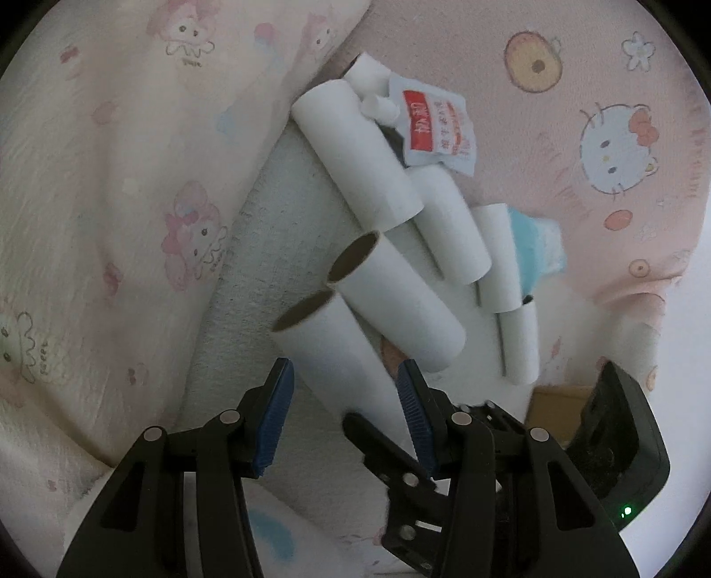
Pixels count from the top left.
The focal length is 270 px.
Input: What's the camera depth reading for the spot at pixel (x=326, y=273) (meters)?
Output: 0.176 meters
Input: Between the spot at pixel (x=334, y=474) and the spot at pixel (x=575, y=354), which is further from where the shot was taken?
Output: the spot at pixel (x=575, y=354)
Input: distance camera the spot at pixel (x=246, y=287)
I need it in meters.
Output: 0.150 meters
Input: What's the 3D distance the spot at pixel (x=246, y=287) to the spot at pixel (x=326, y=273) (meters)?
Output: 0.052 meters
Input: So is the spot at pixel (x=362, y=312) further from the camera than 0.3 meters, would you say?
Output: no
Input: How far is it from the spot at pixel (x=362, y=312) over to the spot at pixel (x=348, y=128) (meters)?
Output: 0.110 meters
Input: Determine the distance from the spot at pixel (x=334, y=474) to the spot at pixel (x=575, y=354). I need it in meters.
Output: 0.604 meters
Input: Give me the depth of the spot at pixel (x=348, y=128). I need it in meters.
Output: 0.141 meters
